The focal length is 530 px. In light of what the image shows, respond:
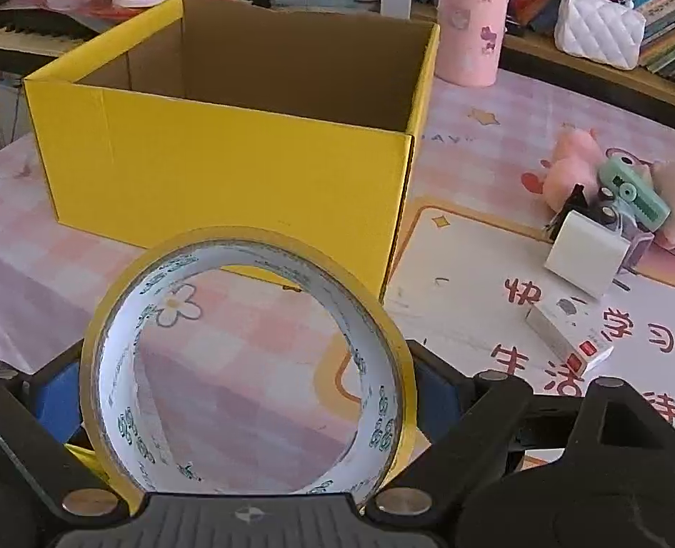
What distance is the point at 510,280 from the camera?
1.178 feet

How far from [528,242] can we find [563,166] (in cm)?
7.2

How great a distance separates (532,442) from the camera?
0.290 feet

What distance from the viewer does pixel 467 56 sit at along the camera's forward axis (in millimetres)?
578

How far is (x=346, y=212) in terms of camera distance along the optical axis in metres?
0.28

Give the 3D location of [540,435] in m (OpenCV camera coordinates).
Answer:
(0.037, 0.029, 0.088)

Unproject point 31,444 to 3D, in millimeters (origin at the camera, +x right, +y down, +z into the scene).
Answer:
(-42, 25, 64)

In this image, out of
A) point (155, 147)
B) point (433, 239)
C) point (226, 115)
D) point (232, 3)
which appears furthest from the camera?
point (232, 3)

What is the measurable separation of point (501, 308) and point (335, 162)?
15.3cm

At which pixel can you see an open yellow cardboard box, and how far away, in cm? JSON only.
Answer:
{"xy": [223, 168], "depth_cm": 28.7}

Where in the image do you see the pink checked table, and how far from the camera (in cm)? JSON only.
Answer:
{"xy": [494, 154], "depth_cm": 48.6}

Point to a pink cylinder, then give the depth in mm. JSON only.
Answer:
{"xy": [473, 15], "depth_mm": 544}

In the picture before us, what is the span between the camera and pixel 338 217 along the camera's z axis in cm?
28.7

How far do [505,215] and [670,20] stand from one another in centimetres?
49.5

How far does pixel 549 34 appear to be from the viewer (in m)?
0.68

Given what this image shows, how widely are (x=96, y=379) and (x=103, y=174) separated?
243 millimetres

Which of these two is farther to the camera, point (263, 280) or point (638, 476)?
point (263, 280)

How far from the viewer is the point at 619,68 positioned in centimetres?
62.7

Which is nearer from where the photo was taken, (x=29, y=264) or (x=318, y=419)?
(x=318, y=419)

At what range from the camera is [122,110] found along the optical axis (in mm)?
278
